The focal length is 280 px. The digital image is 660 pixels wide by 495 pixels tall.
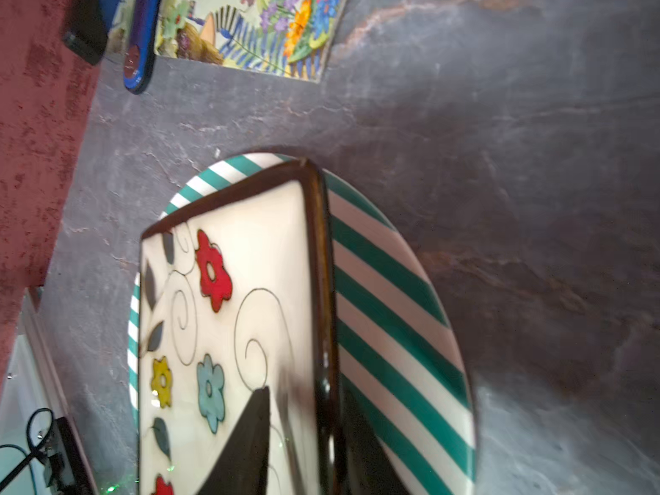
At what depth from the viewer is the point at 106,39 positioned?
20.9 centimetres

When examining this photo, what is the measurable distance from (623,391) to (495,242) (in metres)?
0.056

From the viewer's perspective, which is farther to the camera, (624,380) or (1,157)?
(1,157)

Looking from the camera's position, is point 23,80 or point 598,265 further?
point 23,80

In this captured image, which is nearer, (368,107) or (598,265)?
(598,265)

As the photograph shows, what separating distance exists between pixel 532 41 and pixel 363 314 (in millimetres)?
120

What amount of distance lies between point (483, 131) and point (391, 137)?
0.121ft

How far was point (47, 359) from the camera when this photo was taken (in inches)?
13.45

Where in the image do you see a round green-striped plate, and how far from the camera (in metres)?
(393, 301), 0.132 metres

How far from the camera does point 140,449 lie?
19.6 cm

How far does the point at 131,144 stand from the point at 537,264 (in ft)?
1.040

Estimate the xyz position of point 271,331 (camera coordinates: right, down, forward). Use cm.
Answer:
(-2.2, 2.9, 10.3)

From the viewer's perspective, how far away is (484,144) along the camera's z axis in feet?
0.400

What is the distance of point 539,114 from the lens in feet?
0.375

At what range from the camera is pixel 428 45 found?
132 millimetres

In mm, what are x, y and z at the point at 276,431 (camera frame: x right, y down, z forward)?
(-19, 59, 97)

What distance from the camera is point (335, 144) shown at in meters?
0.152

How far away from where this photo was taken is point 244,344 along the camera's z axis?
0.117 meters
